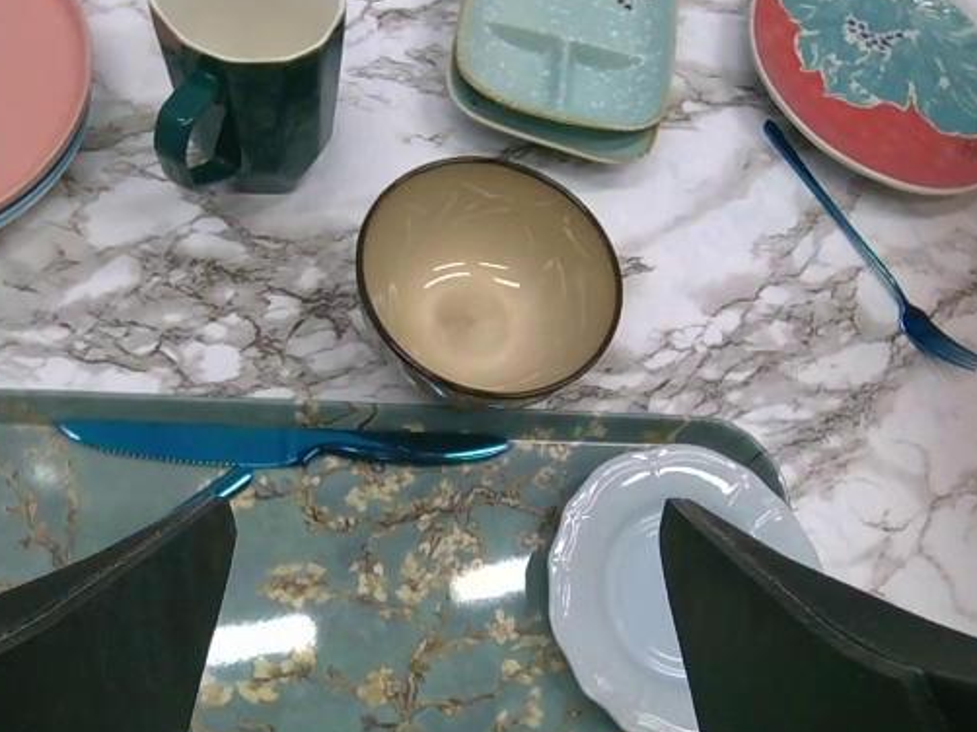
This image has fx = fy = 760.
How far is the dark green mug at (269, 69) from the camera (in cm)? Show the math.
Physical span ≈ 7.6 cm
Edges: (168, 69), (339, 69)
Span in the image = 339 − 168 = 171 px
Distance = focal length × physical span / span in the image = 760 × 7.6 / 171 = 33.8 cm
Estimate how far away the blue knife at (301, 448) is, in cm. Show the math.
Physical span ≈ 20.2 cm
Edges: (72, 439), (494, 456)
Span in the image = √((494 − 72)² + (456 − 439)²) = 422 px
Distance = focal length × physical span / span in the image = 760 × 20.2 / 422 = 36.4 cm
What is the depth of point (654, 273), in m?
0.46
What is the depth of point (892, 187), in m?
0.53
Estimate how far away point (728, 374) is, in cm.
44.9
